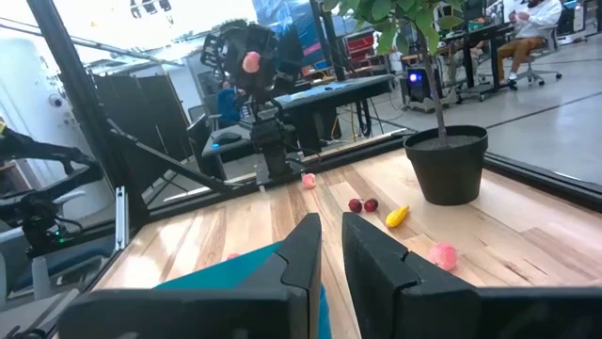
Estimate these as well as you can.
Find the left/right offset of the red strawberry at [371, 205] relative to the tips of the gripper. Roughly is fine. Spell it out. Ten centimetres right
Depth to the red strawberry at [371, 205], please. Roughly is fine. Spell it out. Fifty-one centimetres
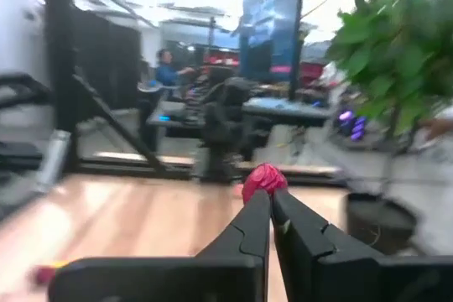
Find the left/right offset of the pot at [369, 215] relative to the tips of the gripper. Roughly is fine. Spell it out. Nineteen centimetres right
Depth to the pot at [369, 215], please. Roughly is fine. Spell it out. Forty-four centimetres
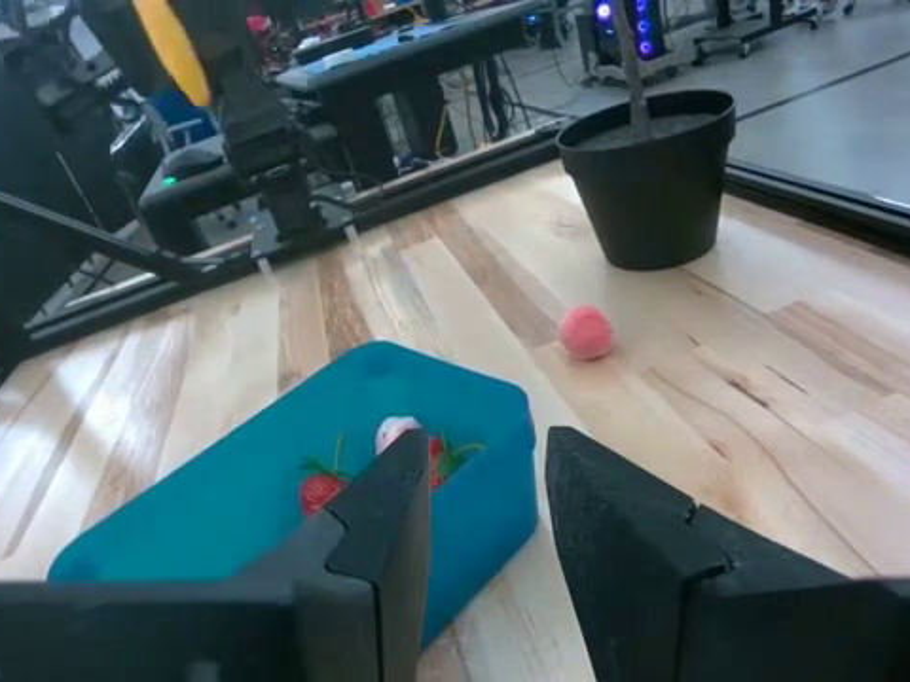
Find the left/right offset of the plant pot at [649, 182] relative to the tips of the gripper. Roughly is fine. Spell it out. Thirteen centimetres right
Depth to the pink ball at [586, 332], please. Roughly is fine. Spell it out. Thirty-seven centimetres
